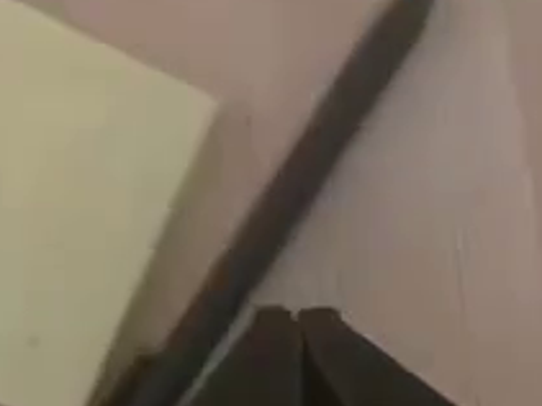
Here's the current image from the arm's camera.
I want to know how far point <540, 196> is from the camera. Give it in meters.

0.177 m

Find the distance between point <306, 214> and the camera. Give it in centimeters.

18.1 cm

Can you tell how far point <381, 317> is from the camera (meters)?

0.178 m

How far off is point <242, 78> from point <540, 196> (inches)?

2.7 in

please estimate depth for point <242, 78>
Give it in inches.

7.3 in

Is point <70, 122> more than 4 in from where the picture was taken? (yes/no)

yes

